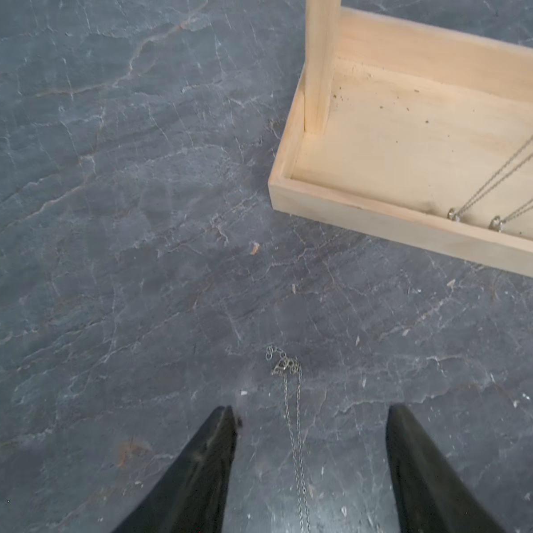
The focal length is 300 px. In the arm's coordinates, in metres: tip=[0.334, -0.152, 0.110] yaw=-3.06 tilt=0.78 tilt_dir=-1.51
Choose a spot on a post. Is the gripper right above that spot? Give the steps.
Post: at (316, 30)
Where the gripper would land: (299, 394)
Gap right in the image ≈ 0.007 m
Gap up in the image ≈ 0.182 m
Image right, in the arm's axes = (cos(yaw), sin(yaw)) = (cos(-3.06), sin(-3.06)) = (-0.997, -0.082)
Image up, in the arm's axes = (-sin(yaw), cos(yaw)) = (0.082, -0.997)
Move = gap right × image right + gap up × image up = 0.007 × (-0.997, -0.082) + 0.182 × (0.082, -0.997) = (0.008, -0.182) m
Target = tip + move = (0.334, -0.152) + (0.008, -0.182) = (0.342, -0.334) m
Length of the move = √(0.008² + (-0.182)²) = 0.182 m
Lined up (within 0.02 m)? 0.182 ≥ 0.02, so no
